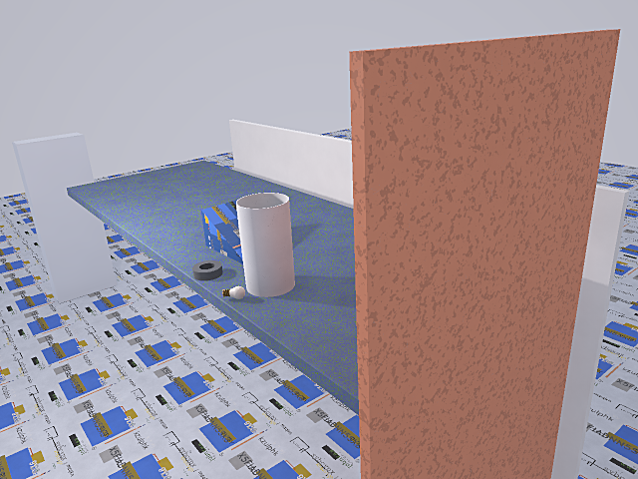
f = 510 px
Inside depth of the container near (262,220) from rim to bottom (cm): 17cm
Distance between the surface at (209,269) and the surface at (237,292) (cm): 13cm
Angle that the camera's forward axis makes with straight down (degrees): 68°
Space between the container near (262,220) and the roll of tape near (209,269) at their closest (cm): 7cm
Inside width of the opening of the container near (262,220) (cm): 10cm
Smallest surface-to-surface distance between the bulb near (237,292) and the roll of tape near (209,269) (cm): 9cm
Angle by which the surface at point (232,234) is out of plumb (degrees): 63°
